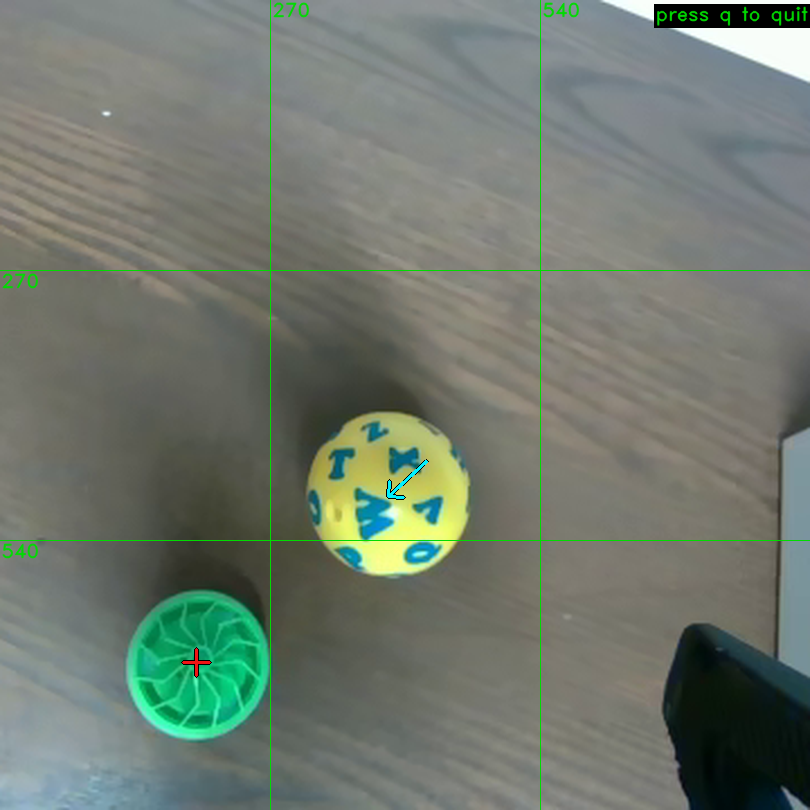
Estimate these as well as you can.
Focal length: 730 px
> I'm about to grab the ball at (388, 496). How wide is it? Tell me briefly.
About 6.1 cm, judging by the image.
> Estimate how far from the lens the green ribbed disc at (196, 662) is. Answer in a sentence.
The depth is 26.2 cm.
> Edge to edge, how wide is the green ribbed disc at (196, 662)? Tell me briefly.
Around 5.1 cm, I'd say.
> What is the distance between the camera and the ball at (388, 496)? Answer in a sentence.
It's about 26.4 cm away.
